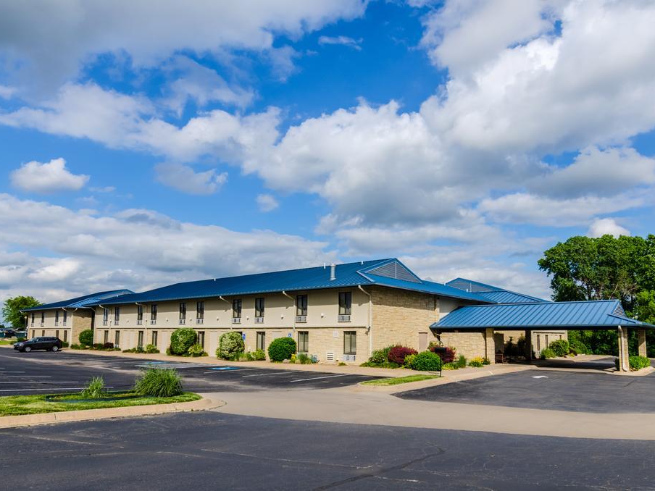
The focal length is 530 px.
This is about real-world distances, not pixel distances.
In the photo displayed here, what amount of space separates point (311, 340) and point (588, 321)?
17.4 metres

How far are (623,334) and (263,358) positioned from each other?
76.4ft

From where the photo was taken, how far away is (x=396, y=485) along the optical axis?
740 centimetres

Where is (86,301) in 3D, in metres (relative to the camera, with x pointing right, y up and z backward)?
(-28.52, -6.67, -63.24)

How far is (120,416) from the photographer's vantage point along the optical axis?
43.1 ft

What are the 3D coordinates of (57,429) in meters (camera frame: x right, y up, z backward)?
(-5.74, -3.92, -11.36)

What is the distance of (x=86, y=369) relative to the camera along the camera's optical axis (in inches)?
1166

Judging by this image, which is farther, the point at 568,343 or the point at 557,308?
the point at 568,343

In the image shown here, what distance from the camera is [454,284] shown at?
5958 cm

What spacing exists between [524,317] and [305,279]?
15.6 m

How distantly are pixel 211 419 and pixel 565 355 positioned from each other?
43.6 m

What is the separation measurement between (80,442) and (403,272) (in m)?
30.7

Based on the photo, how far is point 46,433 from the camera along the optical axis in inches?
430

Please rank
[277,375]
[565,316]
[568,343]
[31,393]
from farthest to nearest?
1. [568,343]
2. [565,316]
3. [277,375]
4. [31,393]

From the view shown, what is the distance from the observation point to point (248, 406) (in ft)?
51.8

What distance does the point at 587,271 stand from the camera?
59.2 m

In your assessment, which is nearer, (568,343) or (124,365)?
(124,365)

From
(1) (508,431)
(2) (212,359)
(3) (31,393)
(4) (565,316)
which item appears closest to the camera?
(1) (508,431)

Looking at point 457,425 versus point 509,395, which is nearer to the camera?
point 457,425

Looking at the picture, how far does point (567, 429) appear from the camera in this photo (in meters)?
12.5

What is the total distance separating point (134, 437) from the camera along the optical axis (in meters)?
10.8

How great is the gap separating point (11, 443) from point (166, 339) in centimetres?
4067

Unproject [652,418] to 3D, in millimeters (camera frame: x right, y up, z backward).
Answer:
(8699, -4649, -14150)
